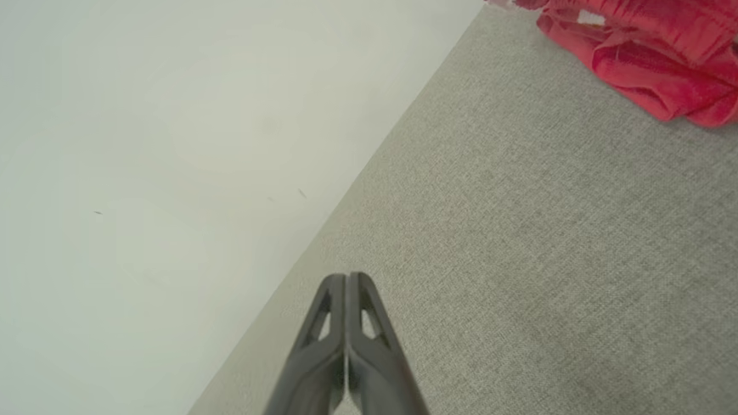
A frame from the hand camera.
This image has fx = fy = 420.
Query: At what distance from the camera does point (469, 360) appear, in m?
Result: 0.205
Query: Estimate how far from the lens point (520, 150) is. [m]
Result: 0.269
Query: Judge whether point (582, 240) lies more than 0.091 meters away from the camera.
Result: yes
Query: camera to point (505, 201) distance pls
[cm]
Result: 25.5
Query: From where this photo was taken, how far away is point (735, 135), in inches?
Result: 6.5
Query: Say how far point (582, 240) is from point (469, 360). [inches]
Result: 3.1
